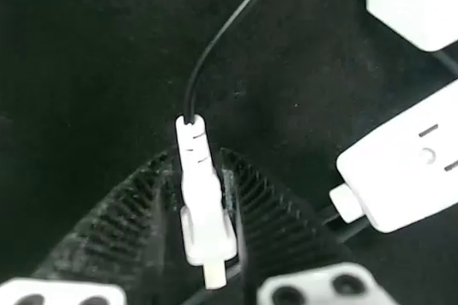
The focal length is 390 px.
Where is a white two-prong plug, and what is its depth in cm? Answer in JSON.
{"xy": [201, 206], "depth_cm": 12.0}
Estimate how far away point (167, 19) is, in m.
0.139
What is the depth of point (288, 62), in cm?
13.9
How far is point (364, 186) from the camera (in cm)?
12.2
